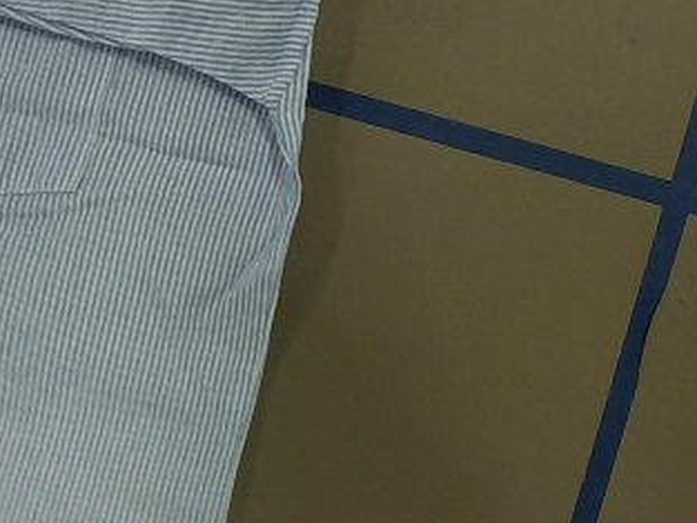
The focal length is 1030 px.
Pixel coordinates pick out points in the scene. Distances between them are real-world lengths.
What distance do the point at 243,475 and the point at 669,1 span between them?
243 millimetres

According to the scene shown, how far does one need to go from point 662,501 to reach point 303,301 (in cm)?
15.8

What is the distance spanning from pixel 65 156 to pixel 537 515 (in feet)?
0.738

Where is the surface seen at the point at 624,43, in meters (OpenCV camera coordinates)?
(0.105, -0.083, 0.383)

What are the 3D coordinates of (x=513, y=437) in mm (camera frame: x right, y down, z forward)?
(63, 67, 399)

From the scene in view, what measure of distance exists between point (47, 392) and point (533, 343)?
18.5cm

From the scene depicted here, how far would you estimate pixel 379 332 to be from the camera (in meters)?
0.395

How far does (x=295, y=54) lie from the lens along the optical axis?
375 millimetres

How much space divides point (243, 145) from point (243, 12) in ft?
0.163

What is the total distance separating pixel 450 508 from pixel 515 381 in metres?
0.055

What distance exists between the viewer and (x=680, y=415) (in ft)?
1.301

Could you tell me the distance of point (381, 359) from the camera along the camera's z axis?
397mm

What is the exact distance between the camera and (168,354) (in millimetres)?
394

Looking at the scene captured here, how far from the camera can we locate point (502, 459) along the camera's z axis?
0.400m

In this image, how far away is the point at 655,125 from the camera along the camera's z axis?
0.386 meters

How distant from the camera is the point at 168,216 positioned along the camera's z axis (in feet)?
1.267

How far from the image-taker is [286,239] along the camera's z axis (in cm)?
38.0

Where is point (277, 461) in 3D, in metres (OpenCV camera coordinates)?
(-0.027, 0.076, 0.401)
